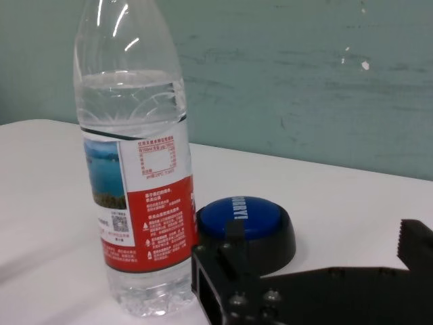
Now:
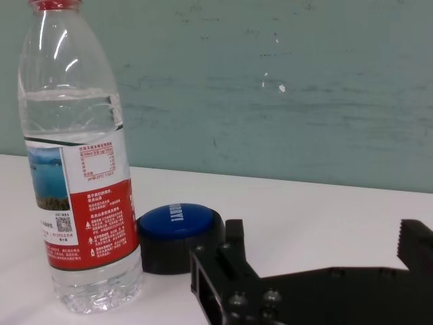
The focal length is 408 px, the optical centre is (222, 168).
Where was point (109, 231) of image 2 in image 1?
[167, 234]
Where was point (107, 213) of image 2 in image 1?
[166, 214]
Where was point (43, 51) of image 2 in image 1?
[101, 29]
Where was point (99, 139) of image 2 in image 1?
[159, 133]
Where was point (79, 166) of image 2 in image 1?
[137, 163]
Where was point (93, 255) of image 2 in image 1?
[150, 258]
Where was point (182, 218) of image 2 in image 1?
[246, 216]
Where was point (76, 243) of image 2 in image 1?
[133, 244]
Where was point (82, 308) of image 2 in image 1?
[138, 311]
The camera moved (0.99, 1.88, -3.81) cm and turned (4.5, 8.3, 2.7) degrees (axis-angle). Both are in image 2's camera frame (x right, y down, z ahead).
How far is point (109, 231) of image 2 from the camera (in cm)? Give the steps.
In image 1: (167, 234)
Lens distortion: small
Without the rotation = (167, 234) rotated by (-4.5, -8.3, -2.7) degrees = (108, 274)
Shift in y = 274 - 231 = 43 px
Pixels from centre = 274 - 168 = 106 px
Depth = (focal length * move down - pixels from centre * move ahead) / shift = (408 * 1.88 - 106 * (-3.81)) / 43 = (767.04 - (-403.86)) / 43 = 1170.9 / 43 = 27.2 cm
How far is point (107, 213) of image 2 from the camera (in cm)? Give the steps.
In image 1: (166, 214)
Lens distortion: small
Without the rotation = (166, 214) rotated by (-4.5, -8.3, -2.7) degrees = (106, 253)
Shift in y = 253 - 213 = 40 px
Pixels from centre = 253 - 168 = 85 px
Depth = (focal length * move down - pixels from centre * move ahead) / shift = (408 * 1.88 - 85 * (-3.81)) / 40 = (767.04 - (-323.85)) / 40 = 1090.89 / 40 = 27.3 cm
